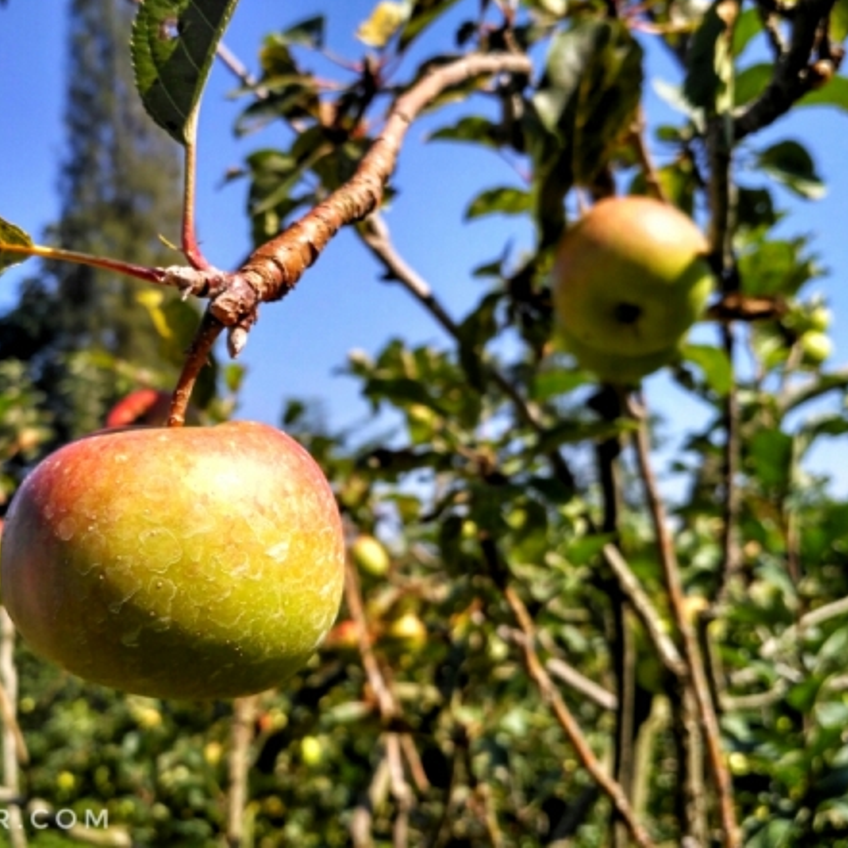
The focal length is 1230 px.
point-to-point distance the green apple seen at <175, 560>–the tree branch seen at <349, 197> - 8.2 cm
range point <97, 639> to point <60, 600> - 1.1 cm
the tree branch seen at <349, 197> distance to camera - 25.5 cm
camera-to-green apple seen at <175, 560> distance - 24.3 cm
